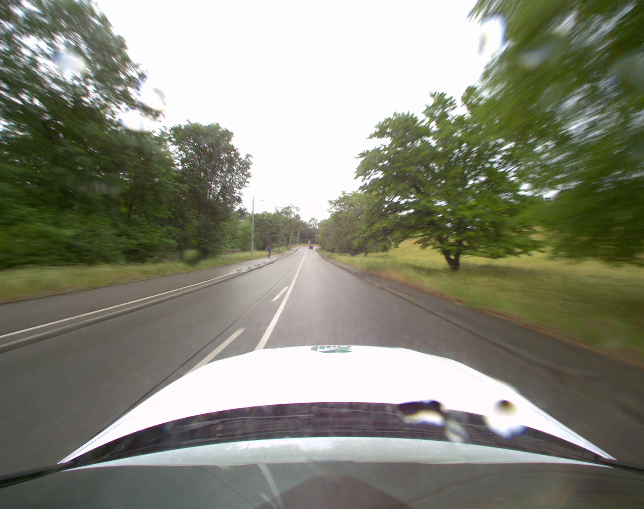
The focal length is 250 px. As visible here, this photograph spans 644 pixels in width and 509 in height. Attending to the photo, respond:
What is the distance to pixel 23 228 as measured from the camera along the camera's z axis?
35.4ft

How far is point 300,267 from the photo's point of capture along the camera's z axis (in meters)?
23.7

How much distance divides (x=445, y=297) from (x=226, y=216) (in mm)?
24521

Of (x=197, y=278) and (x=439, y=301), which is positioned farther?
(x=197, y=278)

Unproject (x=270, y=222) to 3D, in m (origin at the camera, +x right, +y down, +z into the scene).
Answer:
(-12.72, -7.99, 62.04)

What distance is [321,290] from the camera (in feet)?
32.0

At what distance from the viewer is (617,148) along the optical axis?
2.71 m

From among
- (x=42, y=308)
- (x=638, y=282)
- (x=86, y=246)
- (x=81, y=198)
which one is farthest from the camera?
(x=81, y=198)

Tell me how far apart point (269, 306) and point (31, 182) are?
594 inches

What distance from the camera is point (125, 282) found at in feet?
34.3

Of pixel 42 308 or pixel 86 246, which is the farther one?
pixel 86 246

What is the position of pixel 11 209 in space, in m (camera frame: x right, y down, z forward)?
(-13.87, -2.00, 11.41)

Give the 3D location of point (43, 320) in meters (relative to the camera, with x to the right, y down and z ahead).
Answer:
(-5.92, 1.39, 5.45)

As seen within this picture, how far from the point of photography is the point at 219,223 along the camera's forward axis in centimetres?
2735

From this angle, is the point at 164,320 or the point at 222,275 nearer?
the point at 164,320

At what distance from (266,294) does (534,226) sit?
8.01m

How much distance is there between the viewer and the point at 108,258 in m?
13.9

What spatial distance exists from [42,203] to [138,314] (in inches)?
475

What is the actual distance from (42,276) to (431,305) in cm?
1201

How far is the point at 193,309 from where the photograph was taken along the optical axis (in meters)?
6.82

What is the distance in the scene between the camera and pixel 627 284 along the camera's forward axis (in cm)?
980

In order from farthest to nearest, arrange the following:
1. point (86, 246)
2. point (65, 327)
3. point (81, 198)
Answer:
point (81, 198) → point (86, 246) → point (65, 327)

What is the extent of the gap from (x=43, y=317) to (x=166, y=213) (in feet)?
55.5
